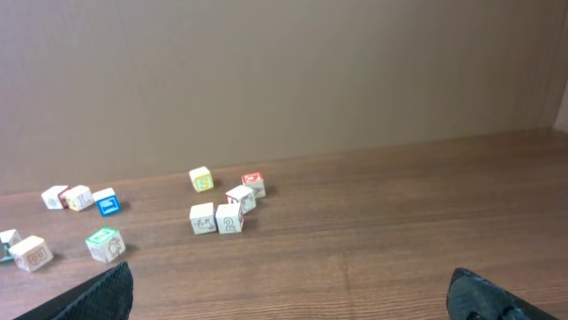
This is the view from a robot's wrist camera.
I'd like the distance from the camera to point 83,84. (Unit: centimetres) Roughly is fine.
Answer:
57cm
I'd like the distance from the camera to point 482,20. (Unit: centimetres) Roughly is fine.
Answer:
56cm
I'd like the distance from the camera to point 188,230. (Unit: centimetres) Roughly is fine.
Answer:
46cm
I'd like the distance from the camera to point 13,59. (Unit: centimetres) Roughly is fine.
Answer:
55cm
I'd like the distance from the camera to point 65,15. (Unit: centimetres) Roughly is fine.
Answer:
53cm
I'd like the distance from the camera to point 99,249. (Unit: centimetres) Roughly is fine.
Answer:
41cm
